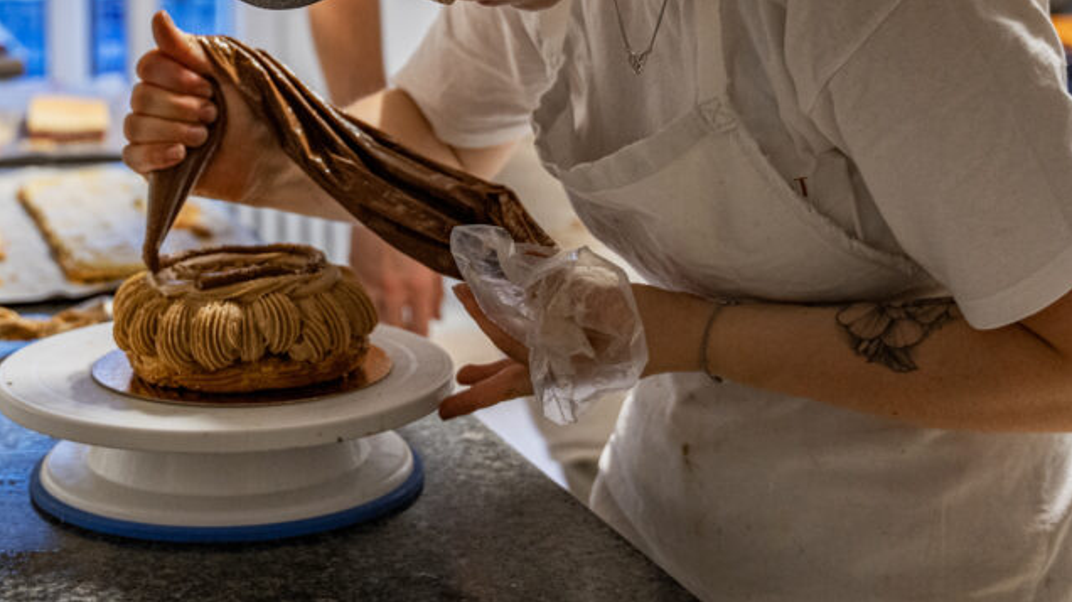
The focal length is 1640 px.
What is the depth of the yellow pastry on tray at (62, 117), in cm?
254.3
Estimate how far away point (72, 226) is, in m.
2.004
